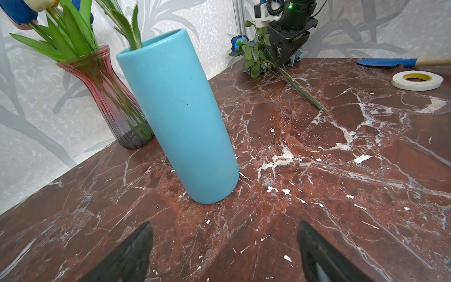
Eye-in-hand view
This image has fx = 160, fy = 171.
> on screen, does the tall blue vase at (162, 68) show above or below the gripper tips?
above
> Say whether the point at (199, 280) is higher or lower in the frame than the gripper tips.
lower
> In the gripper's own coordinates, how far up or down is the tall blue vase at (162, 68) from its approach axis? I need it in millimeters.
up 78 millimeters
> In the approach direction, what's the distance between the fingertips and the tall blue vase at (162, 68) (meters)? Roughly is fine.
0.09 meters
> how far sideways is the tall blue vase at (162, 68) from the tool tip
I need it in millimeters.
left 54 millimeters
